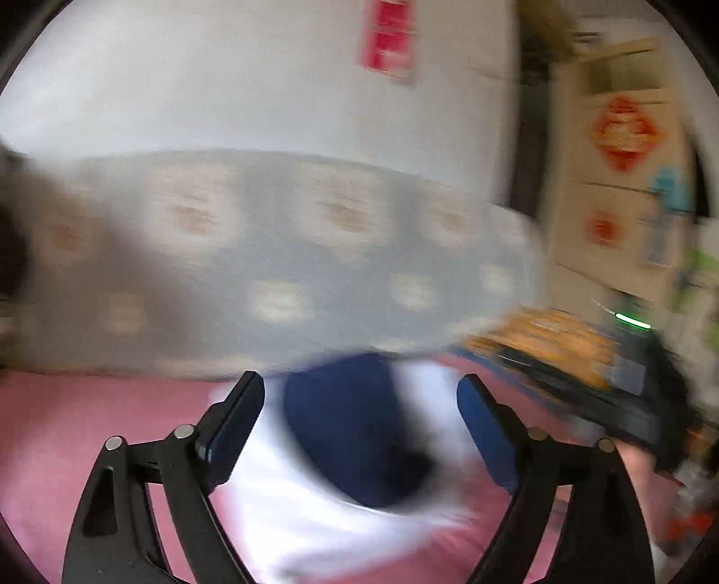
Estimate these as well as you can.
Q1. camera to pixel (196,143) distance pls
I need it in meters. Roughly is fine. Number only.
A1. 0.43

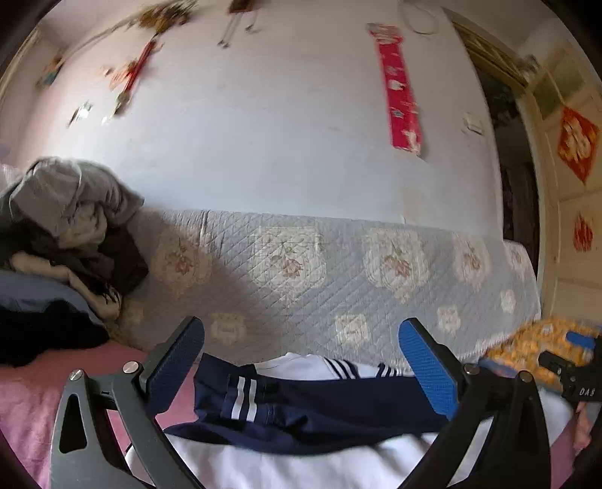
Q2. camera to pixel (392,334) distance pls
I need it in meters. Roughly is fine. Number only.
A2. 0.51

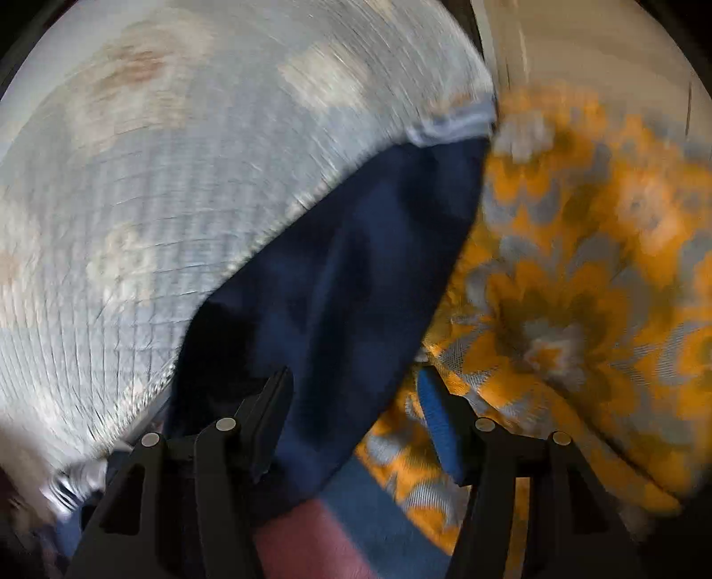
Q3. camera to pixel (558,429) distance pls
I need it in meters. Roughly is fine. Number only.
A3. 0.09

